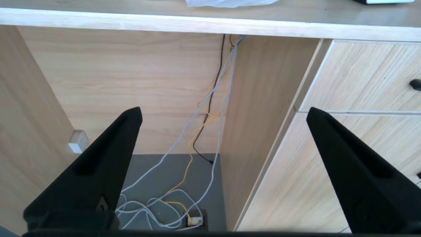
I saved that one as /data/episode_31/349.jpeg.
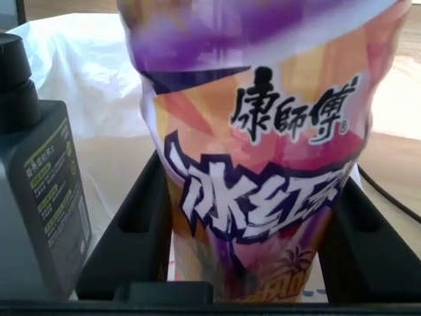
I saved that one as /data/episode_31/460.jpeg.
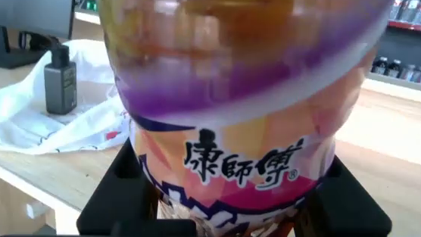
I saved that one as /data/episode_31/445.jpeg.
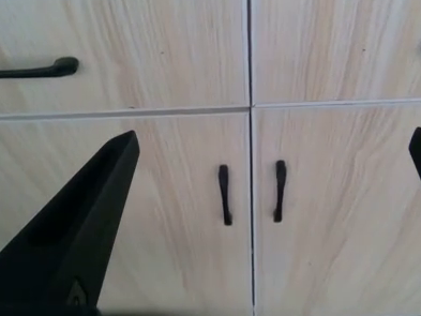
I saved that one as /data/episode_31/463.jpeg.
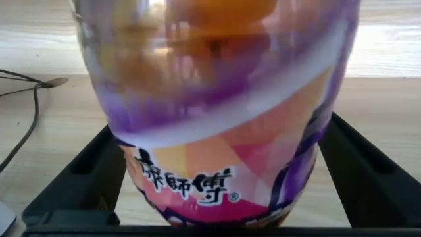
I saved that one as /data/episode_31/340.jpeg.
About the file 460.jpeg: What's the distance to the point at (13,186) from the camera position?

approximately 11.3 cm

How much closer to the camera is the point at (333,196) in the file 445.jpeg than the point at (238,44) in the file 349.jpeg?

67.1 cm

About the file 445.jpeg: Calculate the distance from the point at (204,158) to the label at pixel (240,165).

approximately 0.9 cm

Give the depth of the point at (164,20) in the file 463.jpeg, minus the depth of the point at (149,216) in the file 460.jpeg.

23.2 cm

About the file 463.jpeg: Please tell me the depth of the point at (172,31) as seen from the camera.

approximately 32.8 cm

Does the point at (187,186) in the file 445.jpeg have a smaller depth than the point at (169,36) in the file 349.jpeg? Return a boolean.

true

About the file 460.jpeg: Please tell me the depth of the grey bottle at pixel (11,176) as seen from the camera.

approximately 11.1 cm

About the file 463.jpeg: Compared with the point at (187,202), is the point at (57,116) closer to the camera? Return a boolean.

true

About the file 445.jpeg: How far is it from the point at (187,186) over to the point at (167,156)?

approximately 1.0 cm

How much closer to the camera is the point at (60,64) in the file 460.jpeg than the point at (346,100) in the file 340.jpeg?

9.9 cm

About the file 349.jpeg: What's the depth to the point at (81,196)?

approximately 7.2 cm

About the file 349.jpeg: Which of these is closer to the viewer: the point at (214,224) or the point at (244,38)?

the point at (244,38)

